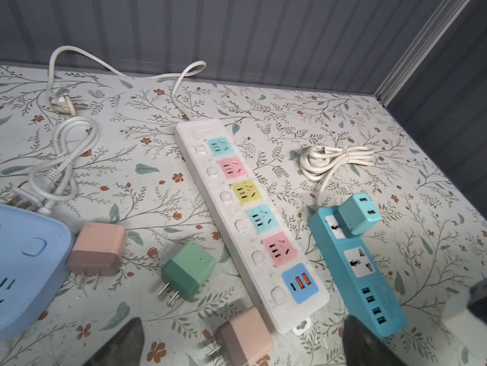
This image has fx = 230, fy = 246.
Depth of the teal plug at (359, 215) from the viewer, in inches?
The camera is 11.1 in from the teal plug at (359, 215).
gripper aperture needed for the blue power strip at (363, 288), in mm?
Looks like 57 mm.
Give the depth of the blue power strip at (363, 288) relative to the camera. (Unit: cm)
Estimated at 27.2 cm.
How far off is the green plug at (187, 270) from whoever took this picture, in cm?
About 23.3 cm from the camera.
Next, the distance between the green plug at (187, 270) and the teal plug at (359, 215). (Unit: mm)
My estimate is 214 mm.
